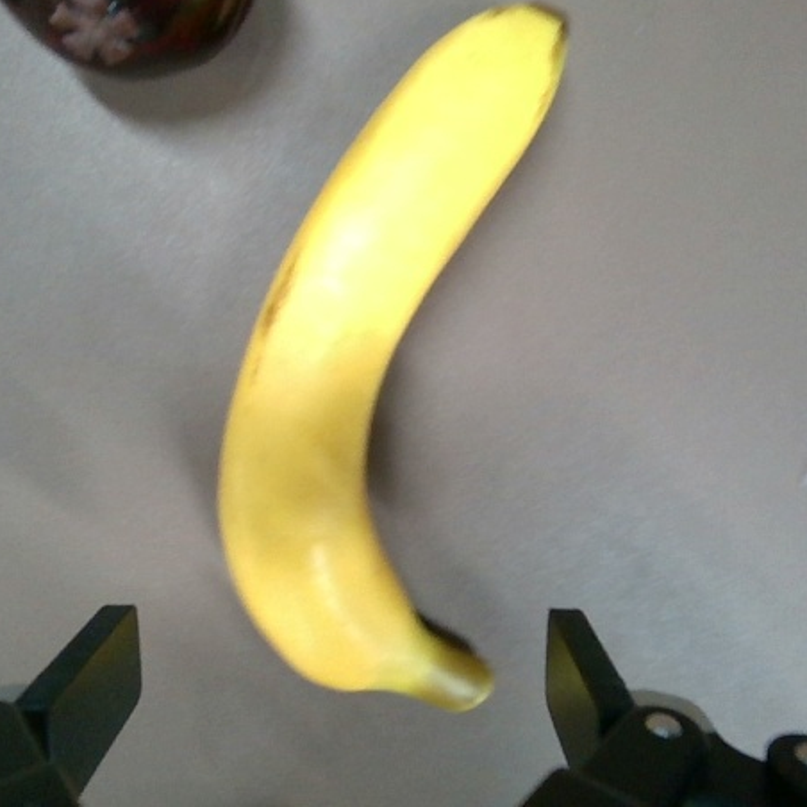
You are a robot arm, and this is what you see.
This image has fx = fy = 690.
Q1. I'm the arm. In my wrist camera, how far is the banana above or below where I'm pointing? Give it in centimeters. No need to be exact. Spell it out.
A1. up: twelve centimetres

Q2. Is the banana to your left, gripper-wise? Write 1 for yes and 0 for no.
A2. 0

